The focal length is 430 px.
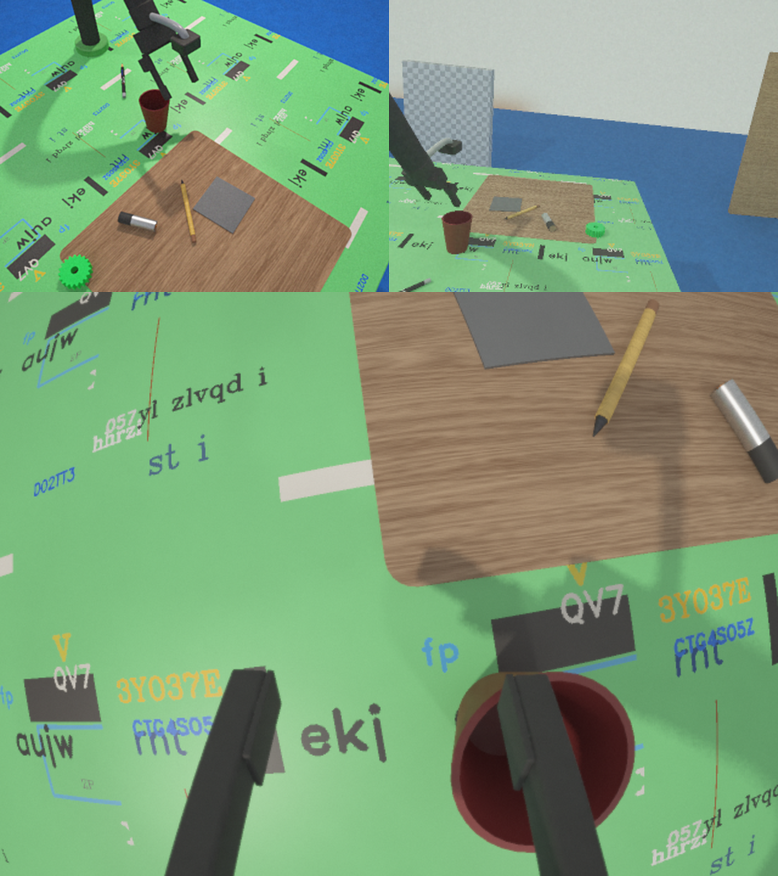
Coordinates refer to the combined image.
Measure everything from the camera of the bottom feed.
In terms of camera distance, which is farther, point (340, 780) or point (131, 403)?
point (131, 403)

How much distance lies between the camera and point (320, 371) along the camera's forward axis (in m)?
0.232

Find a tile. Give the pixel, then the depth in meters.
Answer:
(532, 326), 0.222 meters

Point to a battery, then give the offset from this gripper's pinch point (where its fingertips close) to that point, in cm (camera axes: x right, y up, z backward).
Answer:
[751,431], offset (22.9, 12.7, -7.8)

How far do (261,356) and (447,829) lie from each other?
0.976ft

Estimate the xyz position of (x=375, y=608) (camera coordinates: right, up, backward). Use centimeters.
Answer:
(-0.6, -1.3, -21.8)

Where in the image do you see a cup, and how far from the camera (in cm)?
[488,765], 18.9 cm

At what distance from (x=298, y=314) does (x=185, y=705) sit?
24.8cm

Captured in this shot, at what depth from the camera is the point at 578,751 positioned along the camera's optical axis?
0.160 metres

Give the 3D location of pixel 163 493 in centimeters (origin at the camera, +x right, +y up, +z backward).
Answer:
(-13.6, 5.4, -23.2)

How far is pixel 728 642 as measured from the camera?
0.203 meters

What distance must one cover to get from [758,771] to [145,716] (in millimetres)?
394

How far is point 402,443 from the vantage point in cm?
22.3

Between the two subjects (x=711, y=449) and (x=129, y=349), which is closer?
(x=711, y=449)

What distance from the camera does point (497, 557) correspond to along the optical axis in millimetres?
215

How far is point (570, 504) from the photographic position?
0.215 metres

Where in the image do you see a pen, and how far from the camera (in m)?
[625,366], 0.211 m

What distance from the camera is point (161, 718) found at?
0.221m

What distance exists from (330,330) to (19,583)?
28.1cm

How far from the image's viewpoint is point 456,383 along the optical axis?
224 millimetres
